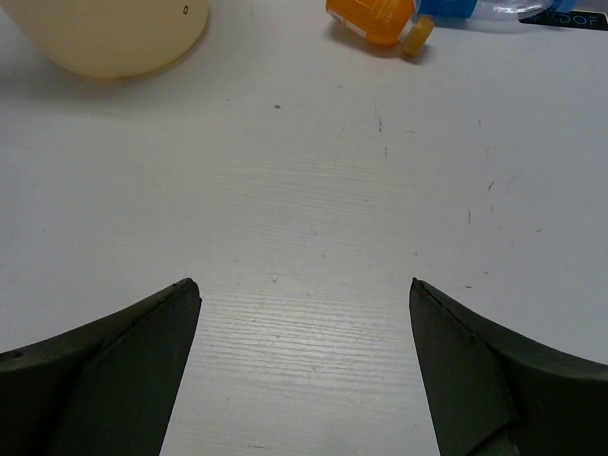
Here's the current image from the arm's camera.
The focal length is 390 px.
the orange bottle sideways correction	right: 70 mm
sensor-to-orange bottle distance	419 mm
